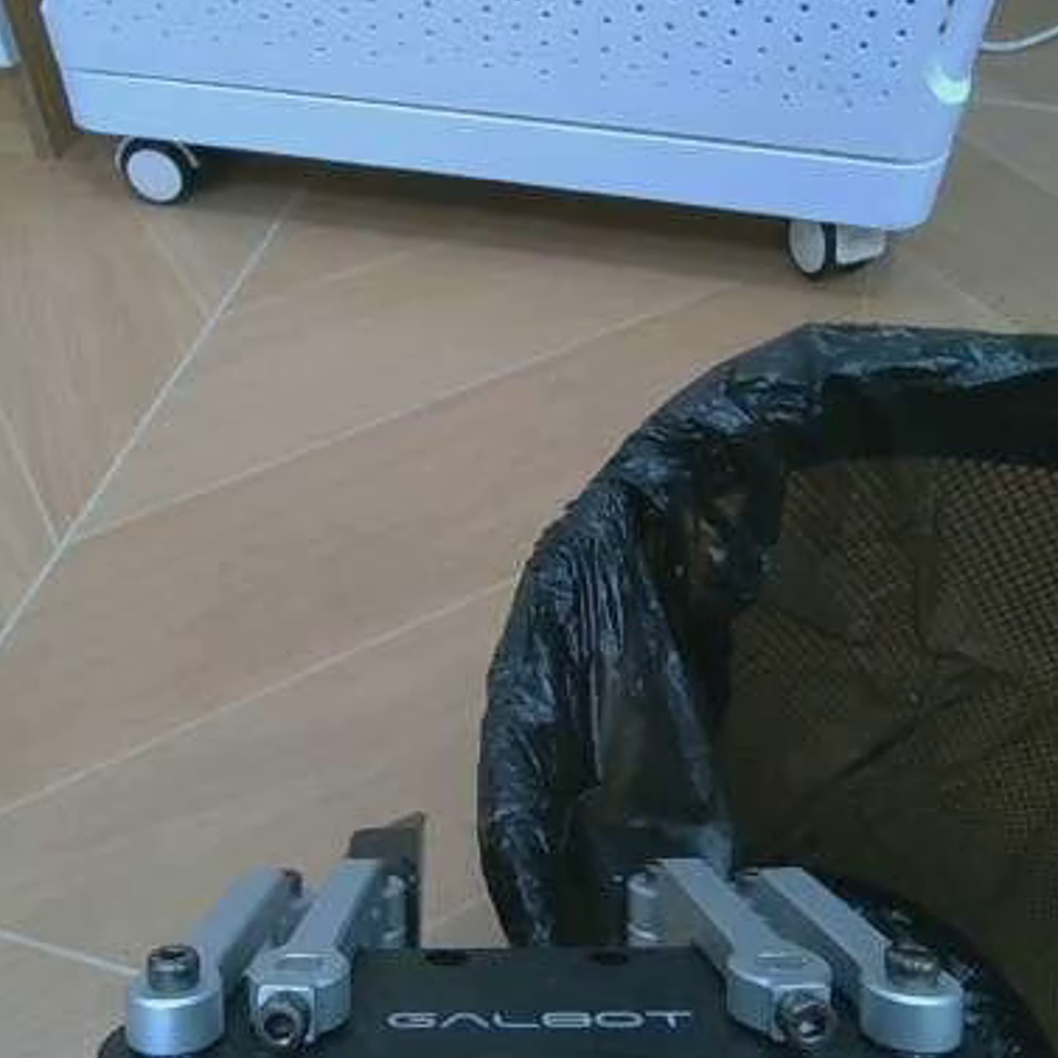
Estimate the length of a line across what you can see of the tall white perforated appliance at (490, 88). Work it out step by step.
Real size ≈ 54.9 cm
Edge pixels: (68, 88), (966, 88)
Size in pixels = 966 - 68 = 898 px
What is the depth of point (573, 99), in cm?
63.8
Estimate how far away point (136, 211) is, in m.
0.787
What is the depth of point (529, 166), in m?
0.680
